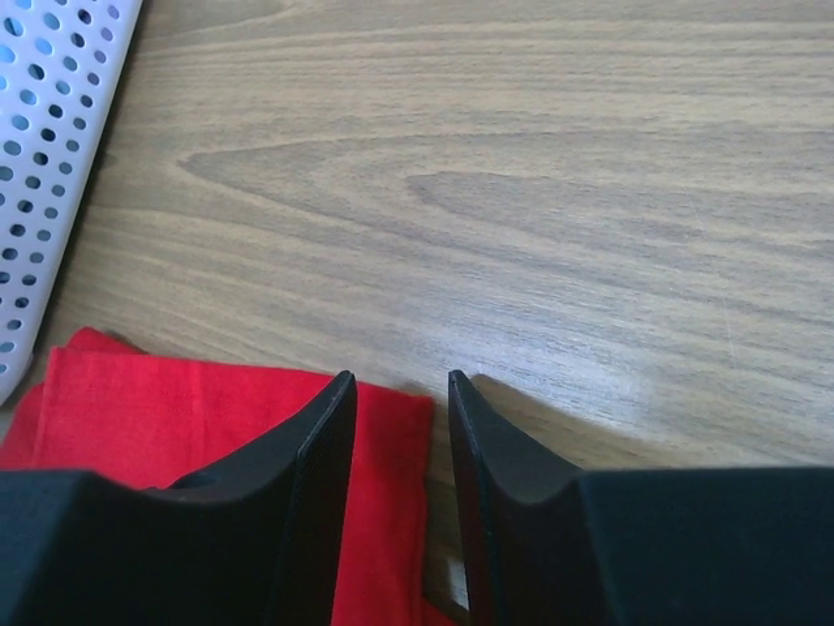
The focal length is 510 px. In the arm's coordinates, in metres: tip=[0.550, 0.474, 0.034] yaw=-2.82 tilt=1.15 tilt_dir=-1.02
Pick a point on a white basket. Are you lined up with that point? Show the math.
White basket: pixel (61, 46)
Going straight down, the gripper lands at: (418, 386)
Offset right in the image ≈ -0.152 m
Offset up in the image ≈ 0.153 m
Image right, in the arm's axes = (cos(yaw), sin(yaw)) = (cos(-2.82), sin(-2.82)) = (-0.949, -0.316)
Image up, in the arm's axes = (-sin(yaw), cos(yaw)) = (0.316, -0.949)
Move = offset right * image right + offset up * image up = -0.152 * (-0.949, -0.316) + 0.153 * (0.316, -0.949) = (0.193, -0.097) m
Target = tip + move = (0.550, 0.474) + (0.193, -0.097) = (0.743, 0.377) m
Distance to move = sqrt(0.193^2 + (-0.097)^2) = 0.216 m
Lined up (within 0.02 m)? 0.216 >= 0.02, so no
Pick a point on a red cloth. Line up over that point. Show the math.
Red cloth: pixel (125, 414)
Going straight down, the gripper lands at: (418, 386)
Offset right in the image ≈ -0.123 m
Offset up in the image ≈ -0.006 m
Image right, in the arm's axes = (cos(yaw), sin(yaw)) = (cos(-2.82), sin(-2.82)) = (-0.949, -0.316)
Image up, in the arm's axes = (-sin(yaw), cos(yaw)) = (0.316, -0.949)
Move = offset right * image right + offset up * image up = -0.123 * (-0.949, -0.316) + (-0.006) * (0.316, -0.949) = (0.115, 0.045) m
Target = tip + move = (0.550, 0.474) + (0.115, 0.045) = (0.665, 0.519) m
Distance to move = sqrt(0.115^2 + 0.045^2) = 0.123 m
Already lined up (within 0.02 m)? 0.123 >= 0.02, so no
